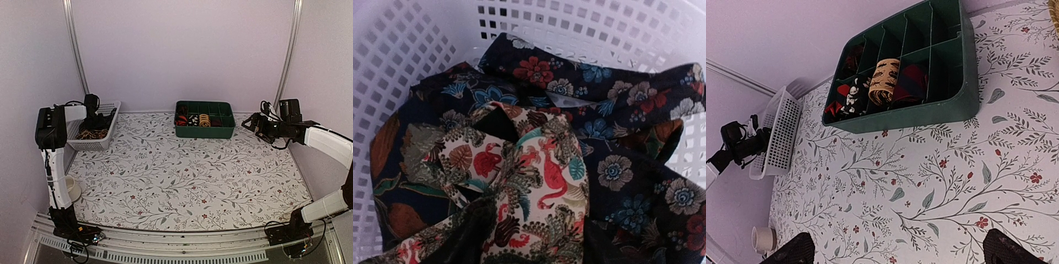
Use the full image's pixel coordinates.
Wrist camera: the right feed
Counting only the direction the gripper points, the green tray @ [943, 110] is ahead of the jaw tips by 7 inches.
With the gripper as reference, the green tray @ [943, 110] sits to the right.
